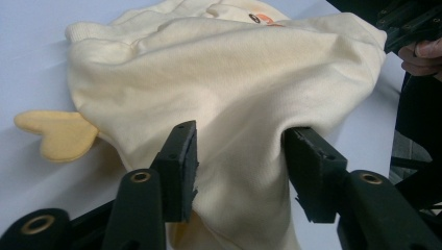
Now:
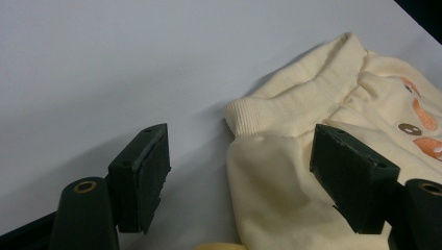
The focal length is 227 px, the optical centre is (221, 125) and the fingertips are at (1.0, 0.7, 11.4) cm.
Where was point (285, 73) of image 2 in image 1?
[136, 10]
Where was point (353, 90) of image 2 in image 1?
[201, 14]
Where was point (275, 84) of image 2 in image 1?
[124, 17]
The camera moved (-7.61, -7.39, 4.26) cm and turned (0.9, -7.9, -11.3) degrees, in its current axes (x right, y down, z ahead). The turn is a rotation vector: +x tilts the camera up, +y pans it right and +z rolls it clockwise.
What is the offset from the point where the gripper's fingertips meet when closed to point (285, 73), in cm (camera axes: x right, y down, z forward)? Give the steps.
Same point in image 1: (136, 10)
Lens distortion: small
Without the rotation = (136, 10) rotated by (-0.9, 7.9, 11.3) degrees = (193, 7)
Parallax in x = 193 - 285 = -92 px
Pixels from centre = 193 - 221 = -28 px
Depth = (focal length × move right - pixels from centre × move ahead) / parallax = (227 × (-7.61) - (-28) × 4.26) / (-92) = (-1727.47 - (-119.28)) / (-92) = -1608.19 / (-92) = 17.5 cm
Right of the camera = (x - centre x) × depth / focal length = (285 - 221) × 17.5 / 227 = 4.9 cm
Down from the camera = (y - centre y) × depth / focal length = (73 - 125) × 17.5 / 227 = -4.0 cm
From the fingertips = (right, down, depth) - fingertips = (4.9, -4.0, 17.5) - (1.0, 0.7, 11.4) = (3.9, -4.7, 6.1) cm
Between the fingers? no
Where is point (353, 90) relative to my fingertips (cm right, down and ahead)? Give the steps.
Same point in image 1: (201, 14)
Lens distortion: small
Without the rotation = (201, 14) rotated by (-0.9, 7.9, 11.3) degrees = (254, 19)
Parallax in x = 254 - 353 = -99 px
Pixels from centre = 254 - 221 = 33 px
Depth = (focal length × move right - pixels from centre × move ahead) / parallax = (227 × (-7.61) - 33 × 4.26) / (-99) = (-1727.47 - 140.58) / (-99) = -1868.05 / (-99) = 18.9 cm
Right of the camera ≈ 11.2 cm
Down from the camera ≈ -2.9 cm
From the fingertips = (right, down, depth) - fingertips = (11.2, -2.9, 18.9) - (1.0, 0.7, 11.4) = (10.2, -3.6, 7.5) cm
Between the fingers? no
